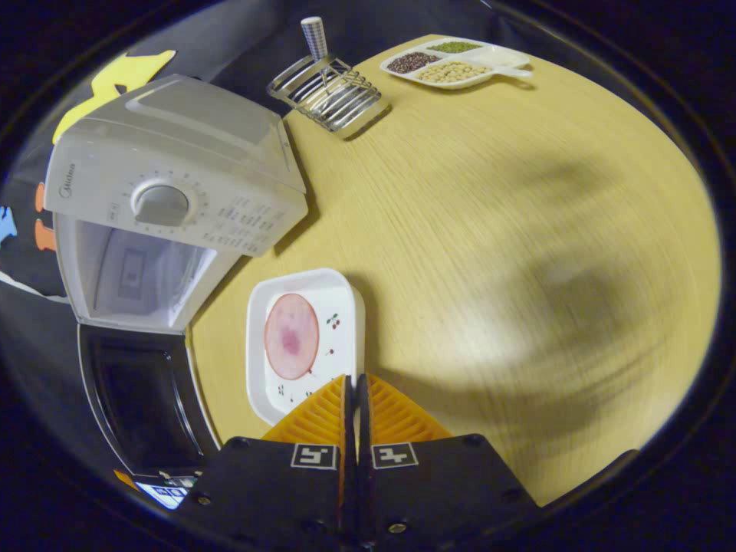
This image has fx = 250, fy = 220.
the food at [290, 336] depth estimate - 0.19 m
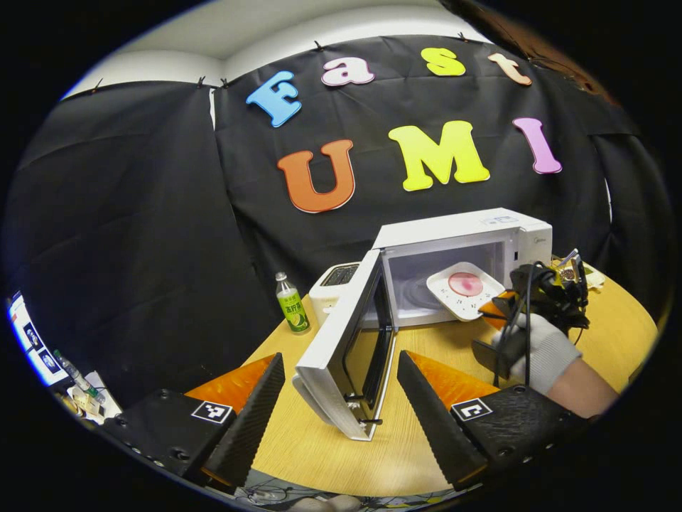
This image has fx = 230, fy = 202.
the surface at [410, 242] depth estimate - 0.43 m
